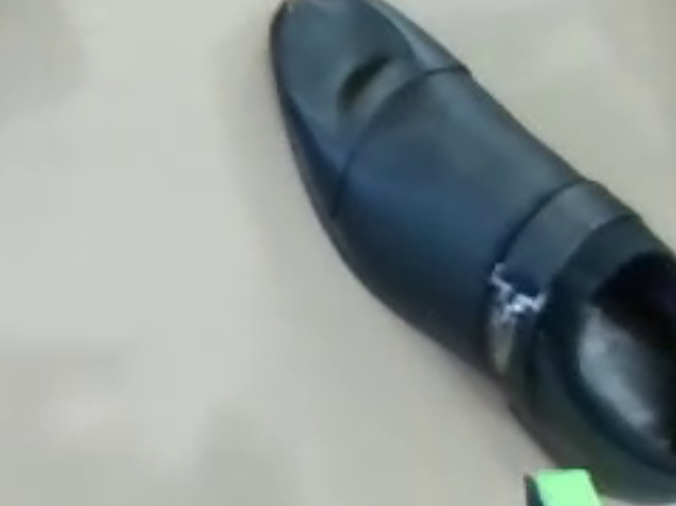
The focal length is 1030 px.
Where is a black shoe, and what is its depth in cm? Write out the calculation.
Position in the image: (465, 224)
Endpoints: (428, 334), (575, 174)
Span in pixels = √((575 - 428)² + (334 - 174)²) = 217 px
Real span ≈ 8.9 cm
Depth = focal length · real span / span in pixels = 1030 · 8.9 / 217 = 42.2 cm
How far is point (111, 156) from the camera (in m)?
0.431
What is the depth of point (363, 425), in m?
0.434
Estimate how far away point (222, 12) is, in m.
0.450
